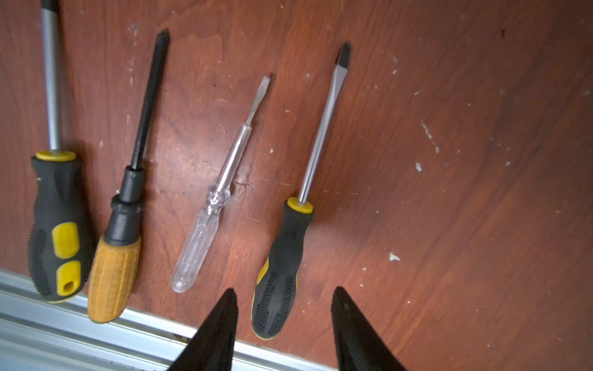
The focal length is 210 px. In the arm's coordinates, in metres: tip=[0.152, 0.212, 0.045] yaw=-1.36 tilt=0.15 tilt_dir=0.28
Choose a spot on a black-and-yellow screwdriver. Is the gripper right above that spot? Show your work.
Black-and-yellow screwdriver: pixel (62, 241)
Going straight down, the gripper lands at: (290, 268)
Gap right in the picture ≈ -0.128 m
Gap up in the picture ≈ 0.011 m
Picture right, in the arm's axes = (cos(yaw), sin(yaw)) = (cos(-1.36), sin(-1.36)) = (0.209, -0.978)
Picture up, in the arm's axes = (-sin(yaw), cos(yaw)) = (0.978, 0.209)
Move = gap right * picture right + gap up * picture up = -0.128 * (0.209, -0.978) + 0.011 * (0.978, 0.209) = (-0.016, 0.127) m
New position = tip + move = (0.152, 0.212) + (-0.016, 0.127) = (0.136, 0.339) m
Length of the move = sqrt((-0.016)^2 + 0.127^2) = 0.128 m
Lined up (within 0.02 m)? 0.128 >= 0.02, so no
